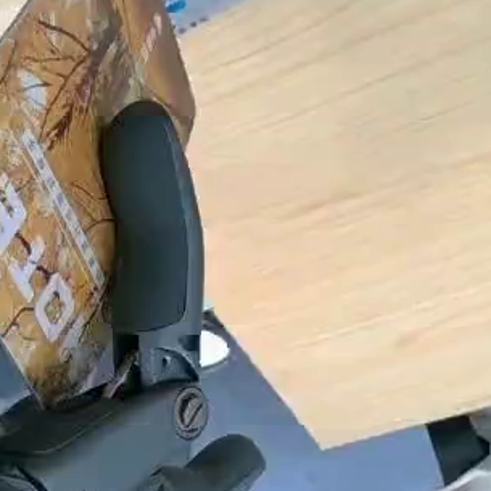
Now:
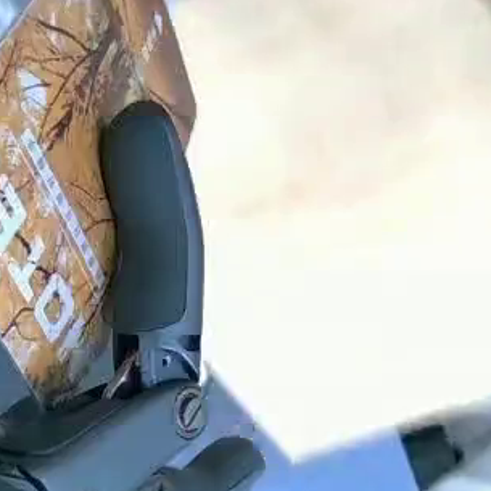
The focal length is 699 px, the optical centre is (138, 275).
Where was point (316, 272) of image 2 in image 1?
[358, 266]
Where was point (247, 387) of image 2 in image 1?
[281, 374]
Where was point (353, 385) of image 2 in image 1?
[387, 375]
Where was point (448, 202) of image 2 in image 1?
out of view
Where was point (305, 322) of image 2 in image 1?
[343, 314]
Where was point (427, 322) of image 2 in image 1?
[465, 317]
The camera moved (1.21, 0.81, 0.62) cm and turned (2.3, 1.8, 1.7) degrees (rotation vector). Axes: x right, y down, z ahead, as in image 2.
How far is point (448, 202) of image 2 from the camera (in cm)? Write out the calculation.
Same point in image 1: out of view, so can't triangulate
Depth ≈ 34.4 cm
